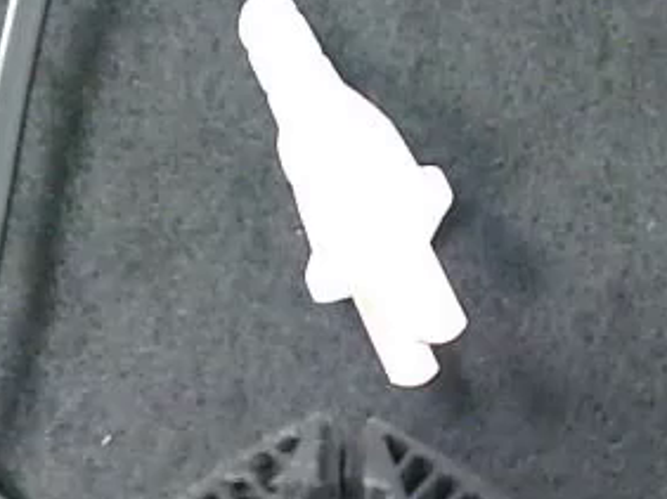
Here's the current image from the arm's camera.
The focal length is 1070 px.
> Give me the range from the camera to pixel (370, 244).
About 5.0 in from the camera.
> Not the pixel distance, the real one: how far is pixel (351, 206) from pixel (597, 214)?
Approximately 1.2 in.
> Give me the range from the camera to pixel (351, 206).
Around 5.0 in.
> Are the camera and pixel (270, 20) separated by more than 9 in? Answer yes or no.
No.
> depth from camera for pixel (13, 488)
It's about 5.6 in away.
